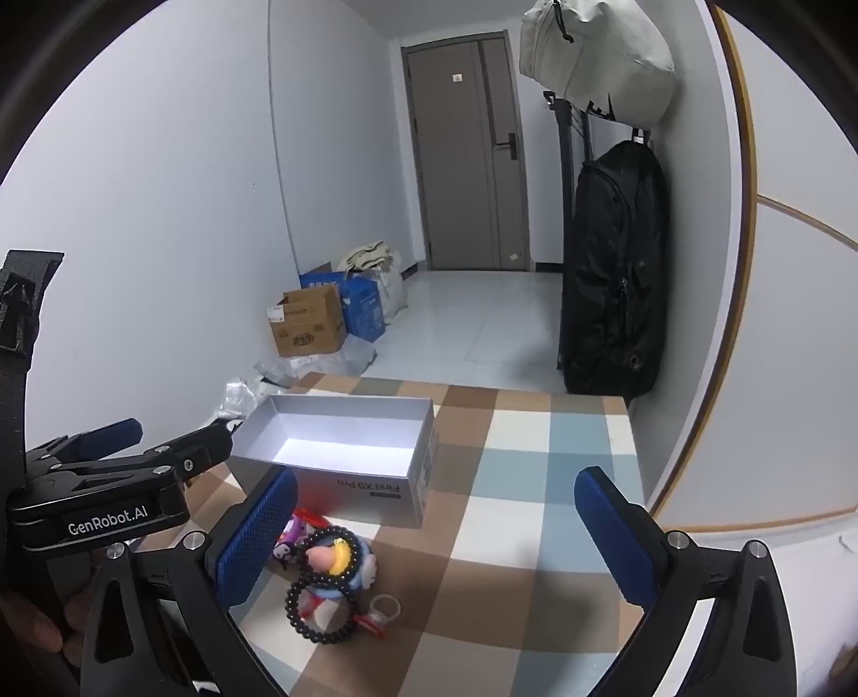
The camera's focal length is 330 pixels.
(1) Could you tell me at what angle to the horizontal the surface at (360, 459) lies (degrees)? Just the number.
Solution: 3
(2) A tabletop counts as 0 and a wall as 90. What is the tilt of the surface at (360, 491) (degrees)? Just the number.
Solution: 90
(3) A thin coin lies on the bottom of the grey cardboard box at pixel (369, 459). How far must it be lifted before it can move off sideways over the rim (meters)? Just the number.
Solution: 0.060
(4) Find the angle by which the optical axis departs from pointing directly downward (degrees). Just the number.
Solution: 65
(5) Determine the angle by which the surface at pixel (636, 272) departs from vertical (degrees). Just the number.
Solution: 4
